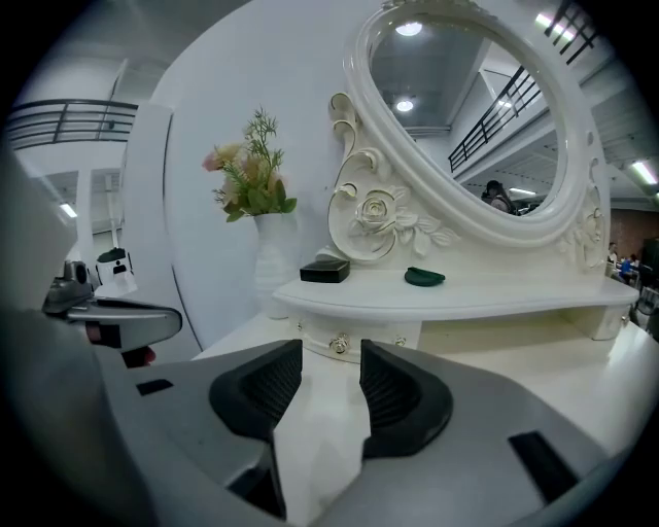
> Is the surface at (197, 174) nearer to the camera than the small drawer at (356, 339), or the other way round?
The small drawer at (356, 339) is closer.
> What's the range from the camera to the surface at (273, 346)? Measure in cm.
8.5 cm or so.
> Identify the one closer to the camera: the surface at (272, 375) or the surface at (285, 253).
Pretty sure it's the surface at (272, 375).
